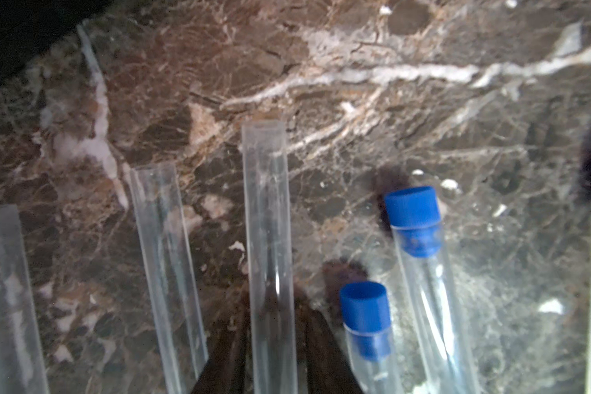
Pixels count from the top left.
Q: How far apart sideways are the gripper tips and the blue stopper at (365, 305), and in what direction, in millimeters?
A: right: 30 millimeters
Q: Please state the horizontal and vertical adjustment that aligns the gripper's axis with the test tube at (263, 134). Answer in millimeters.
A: left: 3 millimeters, up: 56 millimeters
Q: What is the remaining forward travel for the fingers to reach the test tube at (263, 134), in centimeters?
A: ~3.1 centimeters
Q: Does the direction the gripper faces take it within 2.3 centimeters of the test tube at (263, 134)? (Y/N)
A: N
